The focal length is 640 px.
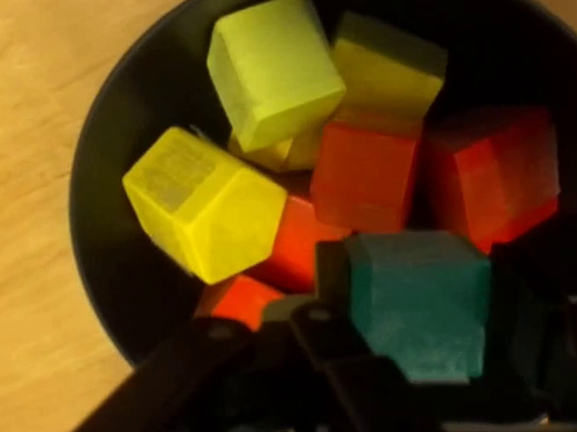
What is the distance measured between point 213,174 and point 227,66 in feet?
0.107

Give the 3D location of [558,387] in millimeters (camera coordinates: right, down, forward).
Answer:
(52, 33, 122)

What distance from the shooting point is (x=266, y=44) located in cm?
18.4

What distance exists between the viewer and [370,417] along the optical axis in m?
0.088

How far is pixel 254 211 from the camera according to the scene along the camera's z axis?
0.668 feet

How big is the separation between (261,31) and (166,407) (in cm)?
12.0

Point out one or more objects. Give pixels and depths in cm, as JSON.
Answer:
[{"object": "green block", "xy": [426, 316], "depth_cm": 15.0}]

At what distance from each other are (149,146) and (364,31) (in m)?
0.079

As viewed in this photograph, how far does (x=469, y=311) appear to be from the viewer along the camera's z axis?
151mm

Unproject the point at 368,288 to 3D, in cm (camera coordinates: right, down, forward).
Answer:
(1.9, 1.7, 14.8)

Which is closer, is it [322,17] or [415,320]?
[415,320]

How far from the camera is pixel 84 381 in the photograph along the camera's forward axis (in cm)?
31.2

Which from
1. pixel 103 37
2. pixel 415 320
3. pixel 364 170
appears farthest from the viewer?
pixel 103 37

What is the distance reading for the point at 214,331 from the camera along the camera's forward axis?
11.6 centimetres

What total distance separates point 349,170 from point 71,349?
0.178 meters

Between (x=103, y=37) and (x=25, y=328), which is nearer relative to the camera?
(x=103, y=37)

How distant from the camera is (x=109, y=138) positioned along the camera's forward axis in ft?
0.637

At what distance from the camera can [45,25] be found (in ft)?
0.780
